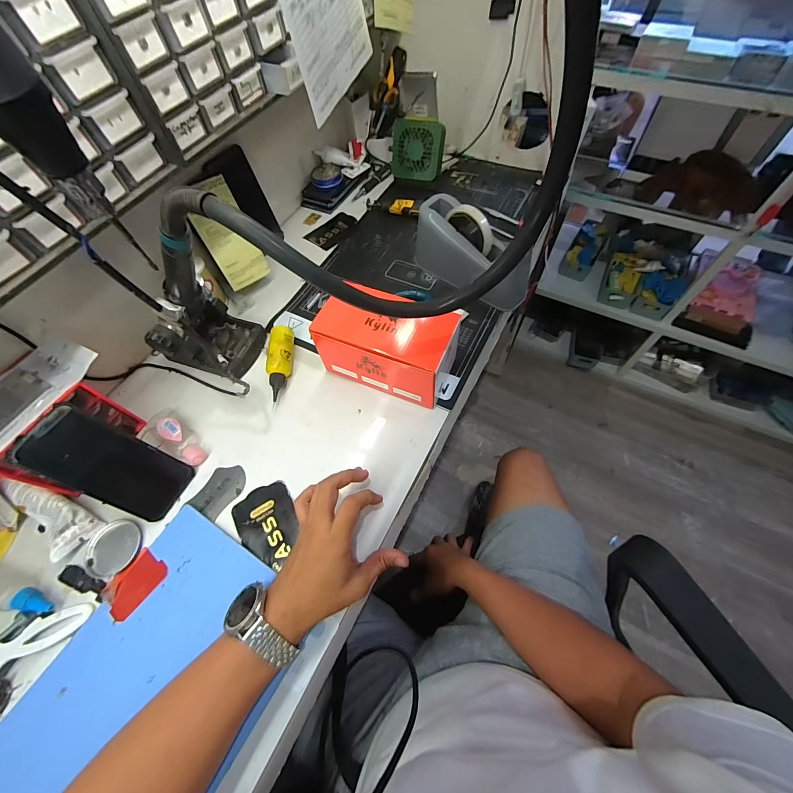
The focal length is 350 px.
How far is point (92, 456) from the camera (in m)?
0.405
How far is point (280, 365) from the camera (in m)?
0.503
